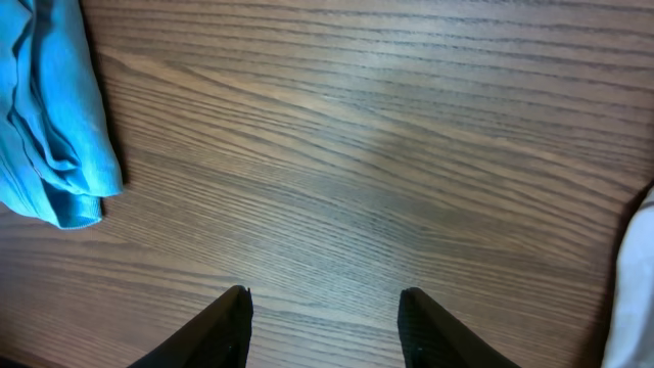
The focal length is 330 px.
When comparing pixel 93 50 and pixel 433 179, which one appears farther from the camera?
pixel 93 50

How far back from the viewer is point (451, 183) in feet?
0.744

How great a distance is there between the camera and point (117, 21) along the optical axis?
0.246 m

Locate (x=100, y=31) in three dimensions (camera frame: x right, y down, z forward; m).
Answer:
(-0.171, -0.116, 0.251)

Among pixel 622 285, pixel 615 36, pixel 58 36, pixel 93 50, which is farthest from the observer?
pixel 93 50

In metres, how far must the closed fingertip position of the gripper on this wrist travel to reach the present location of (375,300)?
0.183

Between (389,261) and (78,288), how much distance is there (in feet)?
1.020

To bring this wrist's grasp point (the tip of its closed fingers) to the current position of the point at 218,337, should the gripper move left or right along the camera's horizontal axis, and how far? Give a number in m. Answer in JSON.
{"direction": "left", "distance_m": 0.022}

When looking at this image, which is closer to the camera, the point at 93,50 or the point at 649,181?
the point at 649,181

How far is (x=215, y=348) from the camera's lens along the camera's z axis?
0.222 feet

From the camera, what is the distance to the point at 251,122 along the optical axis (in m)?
0.245

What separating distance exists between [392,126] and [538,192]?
0.105 metres

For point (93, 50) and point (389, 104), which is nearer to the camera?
point (389, 104)

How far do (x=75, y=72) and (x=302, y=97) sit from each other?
166mm

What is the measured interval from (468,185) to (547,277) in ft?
0.285

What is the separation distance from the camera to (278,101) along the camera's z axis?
0.237 meters

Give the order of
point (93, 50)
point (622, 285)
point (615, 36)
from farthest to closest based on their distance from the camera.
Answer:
point (93, 50) → point (622, 285) → point (615, 36)

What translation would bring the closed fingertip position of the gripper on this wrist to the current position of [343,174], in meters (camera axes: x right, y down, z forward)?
(0.015, -0.041, 0.146)

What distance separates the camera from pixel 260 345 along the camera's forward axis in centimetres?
30.0

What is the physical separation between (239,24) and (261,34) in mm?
17

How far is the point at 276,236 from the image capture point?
0.875 ft

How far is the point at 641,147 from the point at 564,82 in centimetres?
6.1

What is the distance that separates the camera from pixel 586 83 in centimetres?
19.5

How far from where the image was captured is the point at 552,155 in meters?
0.209

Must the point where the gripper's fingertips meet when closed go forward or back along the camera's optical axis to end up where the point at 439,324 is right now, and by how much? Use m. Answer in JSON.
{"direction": "back", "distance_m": 0.026}

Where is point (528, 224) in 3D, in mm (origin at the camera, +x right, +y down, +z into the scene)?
(139, 28, 223)

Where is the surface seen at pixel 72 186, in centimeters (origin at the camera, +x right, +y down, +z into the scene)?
(-20.3, 0.3, 26.4)
